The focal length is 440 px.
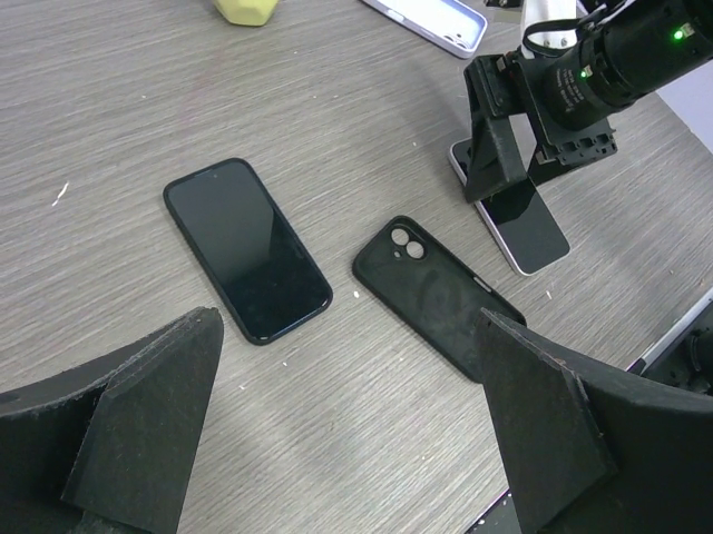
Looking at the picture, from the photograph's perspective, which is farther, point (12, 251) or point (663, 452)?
point (12, 251)

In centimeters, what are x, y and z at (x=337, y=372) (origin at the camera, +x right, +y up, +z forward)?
(-1.6, -7.8, 33.0)

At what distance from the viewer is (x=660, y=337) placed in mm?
421

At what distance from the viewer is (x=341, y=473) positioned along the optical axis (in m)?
0.305

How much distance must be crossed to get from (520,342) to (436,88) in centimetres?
41.6

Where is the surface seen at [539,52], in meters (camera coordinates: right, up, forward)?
(0.140, 0.166, 0.332)

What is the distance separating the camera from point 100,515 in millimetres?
79

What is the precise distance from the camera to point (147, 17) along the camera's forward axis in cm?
40.9

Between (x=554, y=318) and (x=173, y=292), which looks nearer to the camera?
(x=173, y=292)

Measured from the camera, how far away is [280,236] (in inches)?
13.72

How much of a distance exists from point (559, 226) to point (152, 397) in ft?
1.413

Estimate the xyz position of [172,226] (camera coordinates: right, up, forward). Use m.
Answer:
(-0.145, 0.034, 0.340)

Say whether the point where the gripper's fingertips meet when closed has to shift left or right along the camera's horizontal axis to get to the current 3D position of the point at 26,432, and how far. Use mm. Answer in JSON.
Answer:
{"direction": "left", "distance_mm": 43}

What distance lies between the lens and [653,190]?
49.6 centimetres

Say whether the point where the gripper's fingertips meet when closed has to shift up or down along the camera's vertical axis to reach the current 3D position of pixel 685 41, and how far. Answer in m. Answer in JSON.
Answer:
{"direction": "up", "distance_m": 0.146}

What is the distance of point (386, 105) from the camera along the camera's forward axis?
1.446 feet

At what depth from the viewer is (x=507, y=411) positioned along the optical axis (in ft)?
0.398

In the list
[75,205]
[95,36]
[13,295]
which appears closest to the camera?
[13,295]

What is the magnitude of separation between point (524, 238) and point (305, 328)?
0.738ft

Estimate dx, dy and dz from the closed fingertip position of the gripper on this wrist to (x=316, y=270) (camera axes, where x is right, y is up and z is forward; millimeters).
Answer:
(-29, 17, 195)

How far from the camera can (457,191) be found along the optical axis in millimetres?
423

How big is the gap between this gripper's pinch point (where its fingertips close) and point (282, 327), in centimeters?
18.1

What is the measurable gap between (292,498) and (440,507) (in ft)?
0.352

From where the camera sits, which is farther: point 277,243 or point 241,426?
point 277,243

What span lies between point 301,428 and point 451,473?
0.118m

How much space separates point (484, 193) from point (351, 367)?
0.618 ft

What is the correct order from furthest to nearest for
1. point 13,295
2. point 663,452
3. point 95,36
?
point 95,36 > point 13,295 > point 663,452
